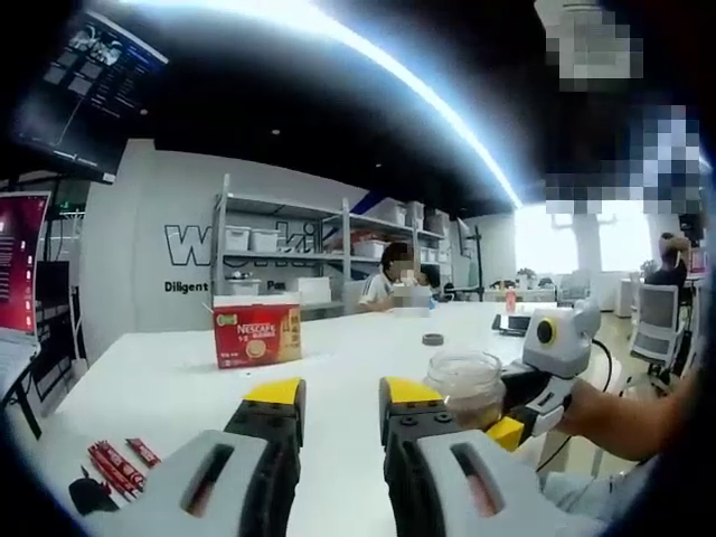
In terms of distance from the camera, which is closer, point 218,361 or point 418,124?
point 218,361

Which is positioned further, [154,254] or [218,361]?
[154,254]

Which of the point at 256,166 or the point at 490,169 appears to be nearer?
the point at 256,166

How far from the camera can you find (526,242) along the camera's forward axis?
4.44 m

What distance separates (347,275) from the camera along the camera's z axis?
9.260 ft

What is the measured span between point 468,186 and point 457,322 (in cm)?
398.0

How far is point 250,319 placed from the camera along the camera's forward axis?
571 millimetres

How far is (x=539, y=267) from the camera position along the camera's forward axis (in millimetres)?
4148

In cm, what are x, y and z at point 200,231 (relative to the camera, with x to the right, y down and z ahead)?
(-173.3, -46.5, 231.6)

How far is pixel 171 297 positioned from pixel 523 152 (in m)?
5.31

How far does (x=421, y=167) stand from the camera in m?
3.42

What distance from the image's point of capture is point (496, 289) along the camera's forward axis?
2.98m

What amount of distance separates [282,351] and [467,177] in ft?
14.10

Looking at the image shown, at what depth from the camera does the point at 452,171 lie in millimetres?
3525

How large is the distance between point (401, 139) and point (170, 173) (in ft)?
9.60

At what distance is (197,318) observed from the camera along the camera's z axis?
2.25 meters

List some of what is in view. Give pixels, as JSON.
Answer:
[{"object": "person", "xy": [403, 274]}, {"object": "black scrap", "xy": [84, 492]}, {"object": "small dark ring", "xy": [432, 338]}]

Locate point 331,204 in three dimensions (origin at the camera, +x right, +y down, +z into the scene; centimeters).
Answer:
(-29.0, -104.2, 357.1)
